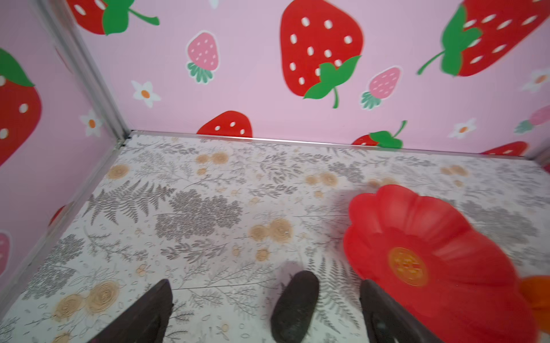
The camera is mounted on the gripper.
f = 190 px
**I want to know how far the dark avocado at pixel (295, 307) is from the camera. I need it in millimeters. Number only.**
237

**Does pointing the jaws straight at the dark avocado at pixel (295, 307) require an upward or a downward shift in the gripper camera image?**
down

**what's the side-to-side gap from the fingers to the red scalloped fruit bowl at pixel (413, 247)
I need it in millimeters.**
right 251

